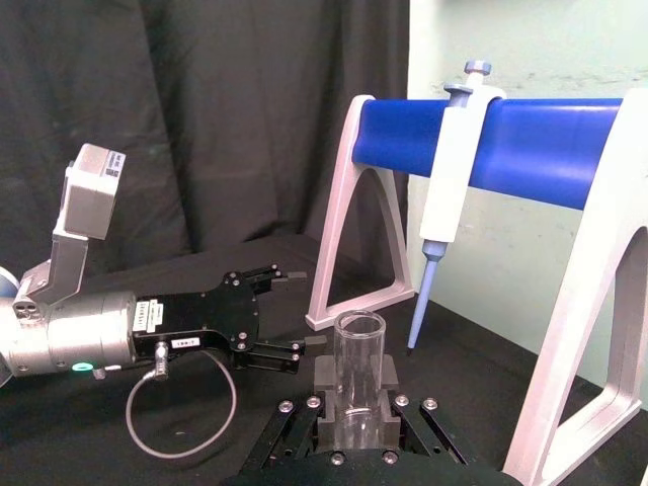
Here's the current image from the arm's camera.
1. Who's closer to the camera, the test tube at (361, 369) or the spot at pixel (551, 71)?
1: the spot at pixel (551, 71)
2: the test tube at (361, 369)
2
2. the spot at pixel (374, 230) further than 2000mm from cam
1: No
2: Yes
1
3. Would the spot at pixel (634, 67) be more than 240mm from the camera in this shot?
1: Yes
2: No
1
4. Do you think the spot at pixel (530, 294) or the spot at pixel (408, 373) is closer to the camera?
1: the spot at pixel (408, 373)
2: the spot at pixel (530, 294)
1
5. please estimate depth for the spot at pixel (243, 209)
1: 1391mm
2: 4438mm
3: 779mm
4: 2484mm
3
6. Estimate depth: the spot at pixel (203, 340).
1: 316mm
2: 156mm
1
7. Give me the direct distance from the test tube at (361, 369) to the spot at pixel (408, 373).
1: 998mm
2: 557mm
3: 311mm
3
